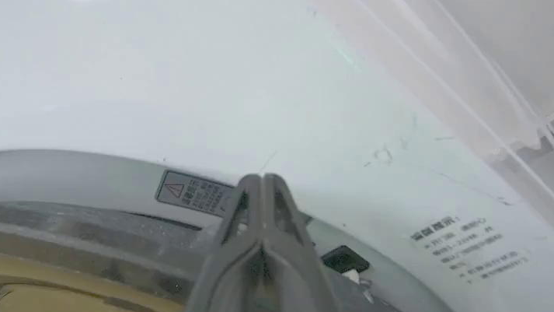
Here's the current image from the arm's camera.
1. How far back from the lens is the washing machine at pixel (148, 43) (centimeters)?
Its depth is about 13.2 cm.
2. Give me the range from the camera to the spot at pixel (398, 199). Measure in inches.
Roughly 6.3 in.
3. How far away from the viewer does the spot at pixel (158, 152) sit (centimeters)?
Roughly 16.3 cm.
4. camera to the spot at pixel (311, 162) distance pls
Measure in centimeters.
15.3 cm from the camera.
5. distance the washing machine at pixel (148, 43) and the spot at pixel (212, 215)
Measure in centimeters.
approx 10.7 cm
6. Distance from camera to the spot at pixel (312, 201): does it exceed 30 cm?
nope
